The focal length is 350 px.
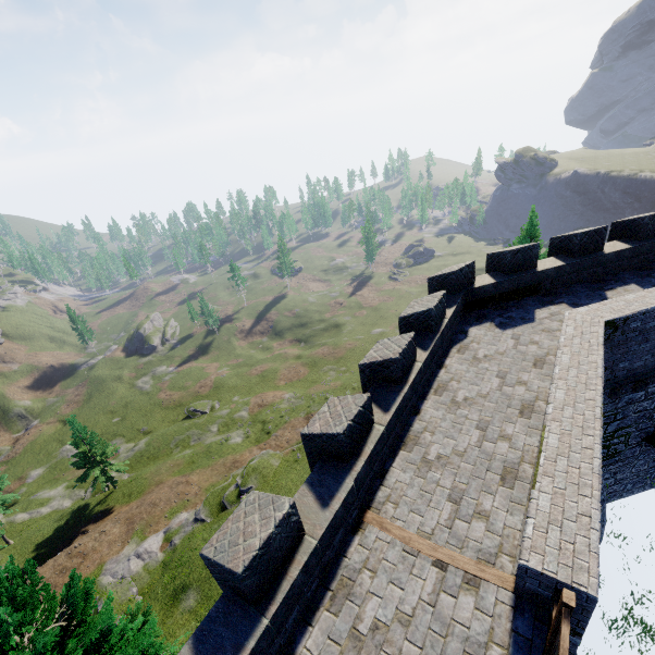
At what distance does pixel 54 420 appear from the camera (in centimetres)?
6074

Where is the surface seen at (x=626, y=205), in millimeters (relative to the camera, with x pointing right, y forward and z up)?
(67515, 80543, 27501)

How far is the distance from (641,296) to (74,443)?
142 feet

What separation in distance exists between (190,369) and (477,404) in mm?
66945

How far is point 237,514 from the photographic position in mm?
6235

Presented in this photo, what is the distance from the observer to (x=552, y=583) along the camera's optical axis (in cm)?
521

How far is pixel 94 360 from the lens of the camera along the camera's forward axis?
7700cm

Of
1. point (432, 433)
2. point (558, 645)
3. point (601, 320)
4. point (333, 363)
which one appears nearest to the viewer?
point (558, 645)

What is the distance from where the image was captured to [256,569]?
17.1 feet

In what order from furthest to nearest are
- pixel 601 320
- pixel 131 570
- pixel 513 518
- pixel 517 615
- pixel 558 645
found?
1. pixel 131 570
2. pixel 601 320
3. pixel 513 518
4. pixel 517 615
5. pixel 558 645

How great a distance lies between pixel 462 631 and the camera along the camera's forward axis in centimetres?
552

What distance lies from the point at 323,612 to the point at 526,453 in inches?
220

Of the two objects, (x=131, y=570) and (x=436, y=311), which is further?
(x=131, y=570)

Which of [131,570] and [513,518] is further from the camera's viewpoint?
[131,570]

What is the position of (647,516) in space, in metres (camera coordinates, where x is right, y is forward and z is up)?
(11.57, 12.64, -6.85)

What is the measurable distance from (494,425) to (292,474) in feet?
76.2

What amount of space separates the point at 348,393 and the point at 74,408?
52792 mm

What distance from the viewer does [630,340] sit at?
434 inches

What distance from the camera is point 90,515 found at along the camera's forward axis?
3519 cm

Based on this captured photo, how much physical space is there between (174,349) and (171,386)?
49.6 feet

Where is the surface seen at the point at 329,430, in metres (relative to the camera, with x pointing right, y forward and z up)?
(0.03, 7.36, -2.20)

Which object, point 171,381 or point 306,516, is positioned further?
point 171,381

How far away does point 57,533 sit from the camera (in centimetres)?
3382
